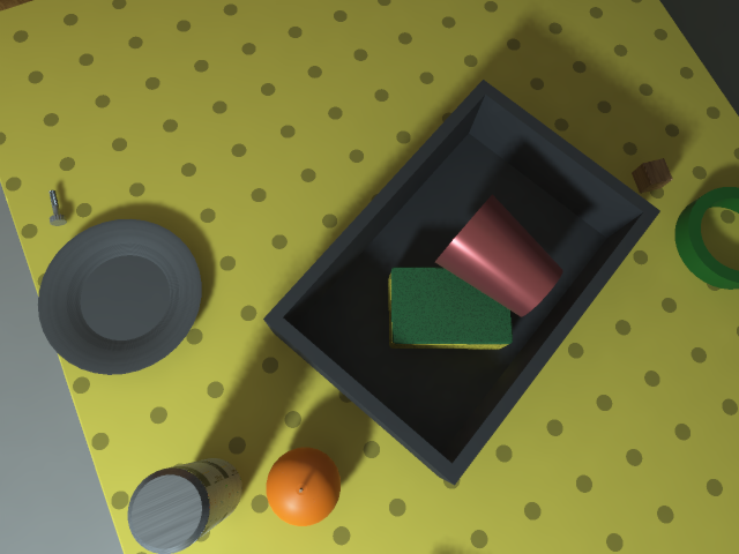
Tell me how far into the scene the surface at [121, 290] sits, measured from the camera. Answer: around 21.1 inches
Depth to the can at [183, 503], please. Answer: around 14.6 inches
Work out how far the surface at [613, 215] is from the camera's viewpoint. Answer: around 21.1 inches
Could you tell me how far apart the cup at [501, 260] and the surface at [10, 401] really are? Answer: around 42.9 inches
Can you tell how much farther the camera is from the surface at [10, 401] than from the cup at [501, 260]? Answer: around 26.3 inches
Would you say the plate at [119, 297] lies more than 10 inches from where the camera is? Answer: yes
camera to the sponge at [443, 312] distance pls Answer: around 20.0 inches
